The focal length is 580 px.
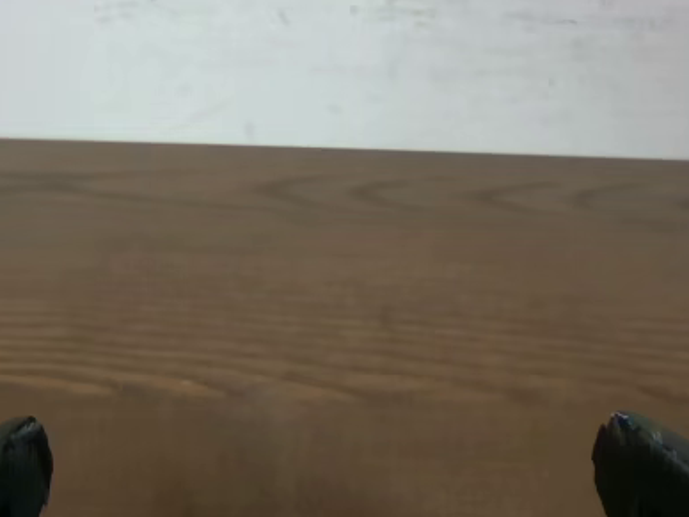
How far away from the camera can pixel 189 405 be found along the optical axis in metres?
0.312

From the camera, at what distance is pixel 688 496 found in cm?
7.4

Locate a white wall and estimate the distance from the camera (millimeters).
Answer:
(322, 9), 536 millimeters

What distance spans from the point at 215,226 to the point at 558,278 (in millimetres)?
271

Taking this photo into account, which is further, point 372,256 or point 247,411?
point 372,256

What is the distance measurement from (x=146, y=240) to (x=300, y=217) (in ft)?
0.417

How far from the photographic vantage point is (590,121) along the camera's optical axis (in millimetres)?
605

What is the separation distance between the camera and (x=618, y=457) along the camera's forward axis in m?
0.091

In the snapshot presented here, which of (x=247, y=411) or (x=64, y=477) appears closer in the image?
(x=64, y=477)

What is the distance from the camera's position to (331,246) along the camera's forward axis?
0.454m

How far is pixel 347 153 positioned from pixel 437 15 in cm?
16.1

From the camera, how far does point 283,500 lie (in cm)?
27.0

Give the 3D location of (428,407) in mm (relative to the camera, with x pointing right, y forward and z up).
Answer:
(46, 323, -82)

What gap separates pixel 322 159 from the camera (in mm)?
589

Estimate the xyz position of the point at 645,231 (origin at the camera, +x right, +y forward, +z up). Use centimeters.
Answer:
(25.7, 50.0, 2.3)

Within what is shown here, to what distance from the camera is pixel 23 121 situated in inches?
22.89

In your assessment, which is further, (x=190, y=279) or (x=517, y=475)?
(x=190, y=279)

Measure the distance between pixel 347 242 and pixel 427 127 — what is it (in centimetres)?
20.6
